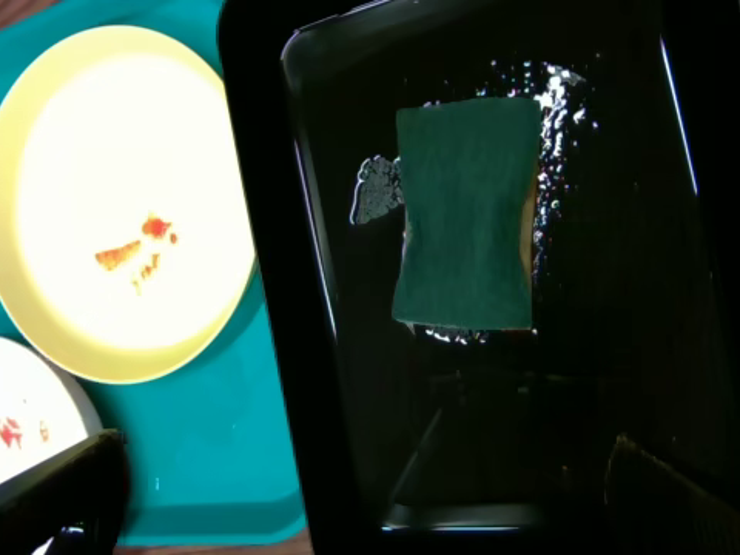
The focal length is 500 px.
Query: What translation, in cm, carries the fingertip point onto the green sponge? Express it along the camera axes: x right, y down, z forward.
Result: (3.9, -5.9, 10.6)
